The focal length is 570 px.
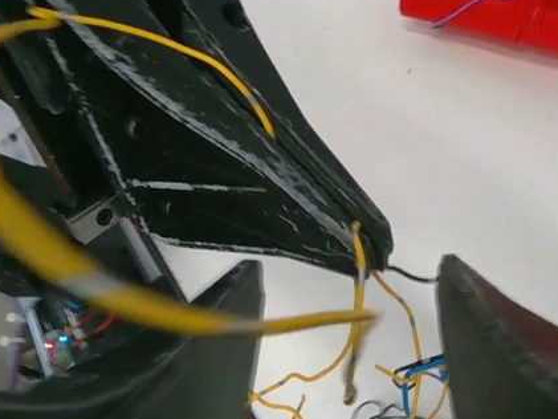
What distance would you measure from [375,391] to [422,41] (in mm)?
316

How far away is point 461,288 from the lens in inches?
4.36

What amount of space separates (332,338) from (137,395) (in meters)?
0.352

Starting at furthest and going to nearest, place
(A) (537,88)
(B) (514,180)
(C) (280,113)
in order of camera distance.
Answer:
(A) (537,88) → (B) (514,180) → (C) (280,113)

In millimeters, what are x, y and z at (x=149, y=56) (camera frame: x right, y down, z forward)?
(-33, -40, 155)

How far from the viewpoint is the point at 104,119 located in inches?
6.80

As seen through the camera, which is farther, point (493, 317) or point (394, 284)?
point (394, 284)

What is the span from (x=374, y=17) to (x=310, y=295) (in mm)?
293

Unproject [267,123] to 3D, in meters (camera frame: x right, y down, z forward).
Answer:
(-0.003, -0.024, 0.161)

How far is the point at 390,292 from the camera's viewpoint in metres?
0.402

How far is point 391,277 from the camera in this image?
0.408 metres

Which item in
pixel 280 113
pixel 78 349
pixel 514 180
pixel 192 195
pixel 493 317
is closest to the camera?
pixel 493 317

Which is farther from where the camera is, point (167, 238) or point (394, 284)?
point (394, 284)

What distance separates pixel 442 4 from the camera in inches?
18.41

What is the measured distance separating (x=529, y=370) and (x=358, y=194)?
9.3 cm

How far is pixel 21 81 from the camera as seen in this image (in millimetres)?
169

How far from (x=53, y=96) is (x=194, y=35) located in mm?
42

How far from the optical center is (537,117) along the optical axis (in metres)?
0.418

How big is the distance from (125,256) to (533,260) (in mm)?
352

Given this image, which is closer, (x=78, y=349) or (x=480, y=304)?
(x=480, y=304)

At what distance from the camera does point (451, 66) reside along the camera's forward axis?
48.2cm

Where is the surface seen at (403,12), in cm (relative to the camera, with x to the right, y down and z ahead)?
(11.2, -17.7, 50.0)

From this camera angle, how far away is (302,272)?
1.465 feet
